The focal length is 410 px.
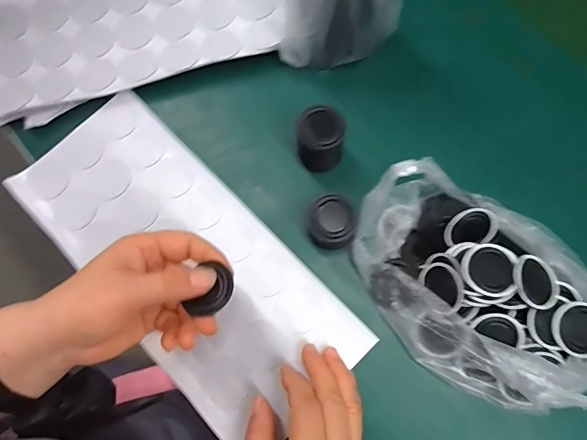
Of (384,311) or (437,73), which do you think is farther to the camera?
(437,73)

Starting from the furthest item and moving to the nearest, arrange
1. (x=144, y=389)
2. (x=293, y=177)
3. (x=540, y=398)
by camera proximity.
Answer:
(x=144, y=389) > (x=293, y=177) > (x=540, y=398)

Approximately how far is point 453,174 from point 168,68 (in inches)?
12.33

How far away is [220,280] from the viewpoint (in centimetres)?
27.8

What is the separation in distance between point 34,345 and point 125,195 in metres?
0.161

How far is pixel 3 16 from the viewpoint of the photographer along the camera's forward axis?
0.417 m

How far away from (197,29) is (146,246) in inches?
9.51

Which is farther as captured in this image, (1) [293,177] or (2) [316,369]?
(1) [293,177]

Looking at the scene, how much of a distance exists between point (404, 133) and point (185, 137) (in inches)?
8.95

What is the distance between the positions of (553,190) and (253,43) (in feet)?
1.078

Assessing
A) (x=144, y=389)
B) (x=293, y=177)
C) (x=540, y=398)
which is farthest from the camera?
(x=144, y=389)

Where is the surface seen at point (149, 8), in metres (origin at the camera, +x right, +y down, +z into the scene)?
(-0.146, -0.214, 0.418)

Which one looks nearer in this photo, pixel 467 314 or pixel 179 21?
pixel 467 314

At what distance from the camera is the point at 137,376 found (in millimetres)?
416

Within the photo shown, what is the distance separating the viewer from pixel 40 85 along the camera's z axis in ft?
1.325

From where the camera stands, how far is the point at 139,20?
0.414 metres

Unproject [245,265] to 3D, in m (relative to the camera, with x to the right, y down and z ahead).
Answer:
(-0.041, 0.039, 0.352)

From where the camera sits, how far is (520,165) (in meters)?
0.422

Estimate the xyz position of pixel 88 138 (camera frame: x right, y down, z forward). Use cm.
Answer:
(-19.4, -7.7, 38.9)

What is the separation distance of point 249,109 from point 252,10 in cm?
10.7

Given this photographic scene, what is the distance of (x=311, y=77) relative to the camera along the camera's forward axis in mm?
391

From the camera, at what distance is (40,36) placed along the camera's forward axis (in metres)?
0.413

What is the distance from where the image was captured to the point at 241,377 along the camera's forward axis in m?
0.333
